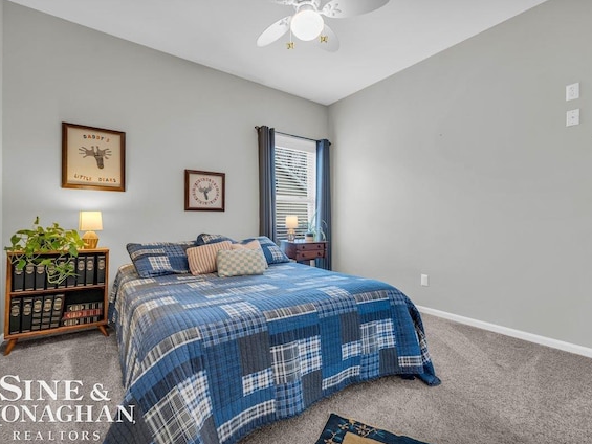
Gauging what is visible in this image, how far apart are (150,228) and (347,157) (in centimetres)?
278

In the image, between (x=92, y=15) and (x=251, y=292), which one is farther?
(x=92, y=15)

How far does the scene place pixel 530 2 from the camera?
245 cm

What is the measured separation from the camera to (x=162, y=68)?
3349 millimetres

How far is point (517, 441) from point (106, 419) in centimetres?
200

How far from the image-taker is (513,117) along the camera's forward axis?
2.64m

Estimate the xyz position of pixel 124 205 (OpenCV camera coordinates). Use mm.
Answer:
(-1745, -165, 3112)

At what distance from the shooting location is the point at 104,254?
2.68m

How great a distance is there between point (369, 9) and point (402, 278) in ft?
9.15

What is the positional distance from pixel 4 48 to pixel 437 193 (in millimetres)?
4217

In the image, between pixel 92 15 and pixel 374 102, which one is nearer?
pixel 92 15

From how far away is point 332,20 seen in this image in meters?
2.75

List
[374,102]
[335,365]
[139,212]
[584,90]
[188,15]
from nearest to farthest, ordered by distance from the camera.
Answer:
[335,365]
[584,90]
[188,15]
[139,212]
[374,102]

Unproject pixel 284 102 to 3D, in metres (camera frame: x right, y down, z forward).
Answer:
(-0.16, -1.69, 4.25)

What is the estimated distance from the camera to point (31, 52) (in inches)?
107

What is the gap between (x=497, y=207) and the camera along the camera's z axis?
276cm

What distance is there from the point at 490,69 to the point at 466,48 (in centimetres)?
38

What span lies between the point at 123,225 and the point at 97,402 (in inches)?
72.1

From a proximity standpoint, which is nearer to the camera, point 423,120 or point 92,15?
point 92,15

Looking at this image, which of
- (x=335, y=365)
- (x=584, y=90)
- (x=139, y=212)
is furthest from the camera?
(x=139, y=212)

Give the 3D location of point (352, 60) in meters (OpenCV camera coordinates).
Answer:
(0.64, -1.83, 3.38)

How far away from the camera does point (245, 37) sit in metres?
3.00

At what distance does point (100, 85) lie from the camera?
9.89 ft
